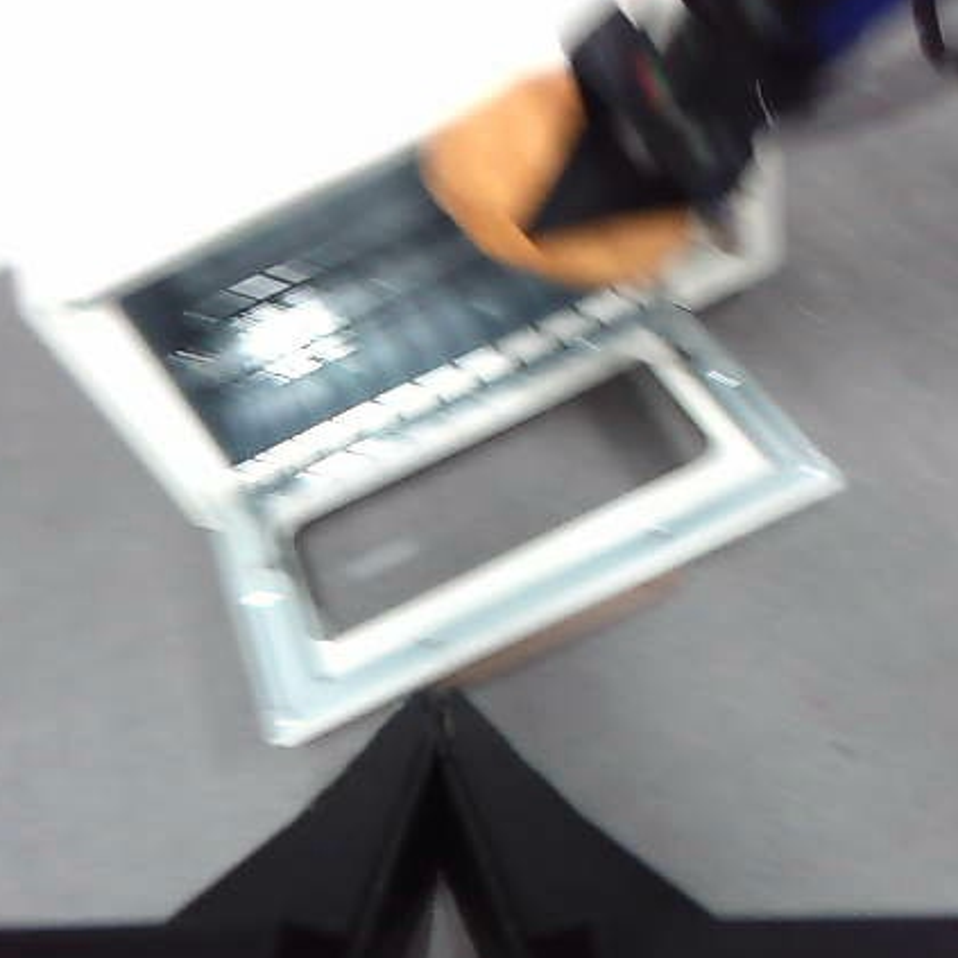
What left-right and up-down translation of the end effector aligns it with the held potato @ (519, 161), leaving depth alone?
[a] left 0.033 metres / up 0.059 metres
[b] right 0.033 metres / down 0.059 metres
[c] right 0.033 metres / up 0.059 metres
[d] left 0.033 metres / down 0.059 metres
[c] right 0.033 metres / up 0.059 metres
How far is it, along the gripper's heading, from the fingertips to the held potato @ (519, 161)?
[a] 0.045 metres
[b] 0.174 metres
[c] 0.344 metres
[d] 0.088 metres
[c] 0.344 metres
